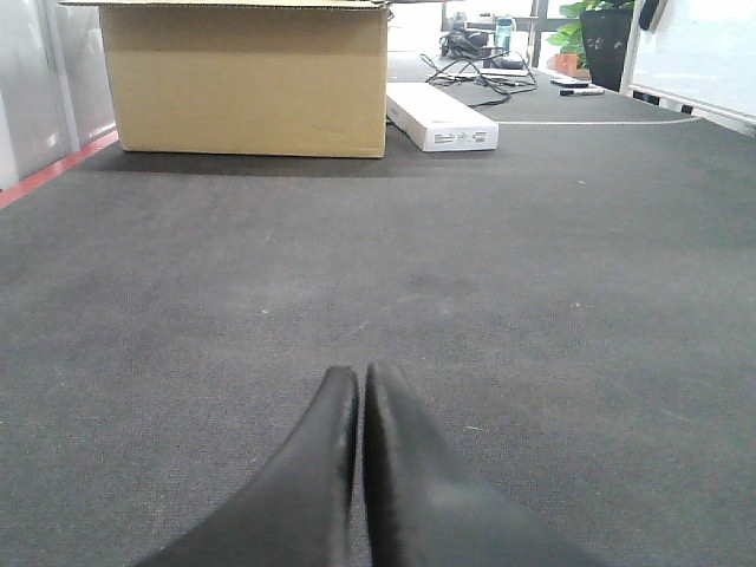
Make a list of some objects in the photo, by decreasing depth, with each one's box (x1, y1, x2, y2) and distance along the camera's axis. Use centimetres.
1. black cable: [421, 52, 537, 109], 189.1 cm
2. whiteboard: [624, 0, 756, 124], 145.6 cm
3. white box: [386, 83, 498, 152], 110.4 cm
4. brown cardboard box: [61, 0, 387, 157], 96.7 cm

